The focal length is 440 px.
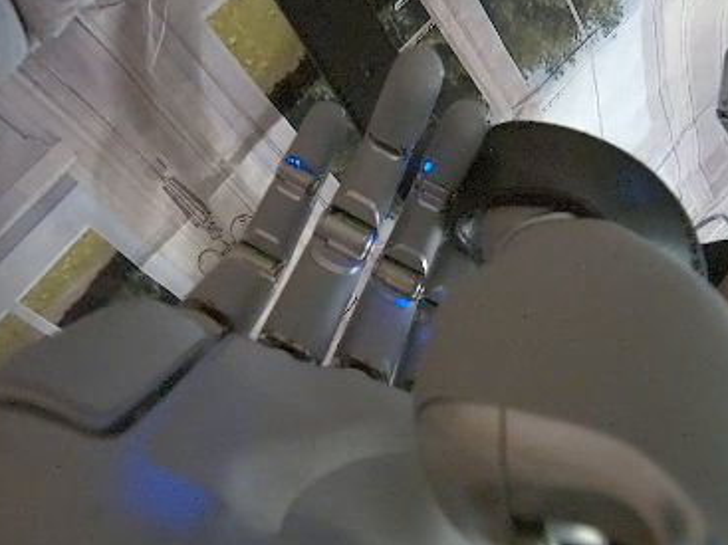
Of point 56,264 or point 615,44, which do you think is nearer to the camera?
point 56,264

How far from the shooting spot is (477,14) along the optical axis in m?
0.40

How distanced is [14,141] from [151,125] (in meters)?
0.10

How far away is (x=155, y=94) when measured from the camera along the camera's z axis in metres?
0.38

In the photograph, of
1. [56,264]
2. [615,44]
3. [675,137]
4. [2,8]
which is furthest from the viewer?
[675,137]

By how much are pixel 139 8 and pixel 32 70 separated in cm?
9.5

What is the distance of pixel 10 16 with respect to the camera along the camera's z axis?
0.34m

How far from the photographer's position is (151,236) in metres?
0.41

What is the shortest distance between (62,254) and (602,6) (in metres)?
0.55

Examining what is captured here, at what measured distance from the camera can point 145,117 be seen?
383 millimetres

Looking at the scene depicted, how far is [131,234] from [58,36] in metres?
0.15

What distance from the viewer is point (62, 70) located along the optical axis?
0.36m

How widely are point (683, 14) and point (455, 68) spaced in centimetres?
30.5

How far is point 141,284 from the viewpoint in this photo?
0.42 metres

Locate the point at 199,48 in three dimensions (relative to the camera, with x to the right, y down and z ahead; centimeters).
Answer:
(-13.7, -17.3, 36.9)

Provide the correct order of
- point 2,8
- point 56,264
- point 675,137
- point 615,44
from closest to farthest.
point 2,8 < point 56,264 < point 615,44 < point 675,137

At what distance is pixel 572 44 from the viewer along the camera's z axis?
427 mm

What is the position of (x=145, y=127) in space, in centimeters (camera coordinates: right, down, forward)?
(-19.0, -11.7, 38.7)

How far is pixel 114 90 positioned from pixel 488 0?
1.103 ft

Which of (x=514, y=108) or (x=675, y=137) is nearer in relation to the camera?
(x=514, y=108)

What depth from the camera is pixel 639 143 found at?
1.790 ft

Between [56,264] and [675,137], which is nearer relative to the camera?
[56,264]

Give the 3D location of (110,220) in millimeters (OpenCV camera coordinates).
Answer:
(-228, -43, 399)
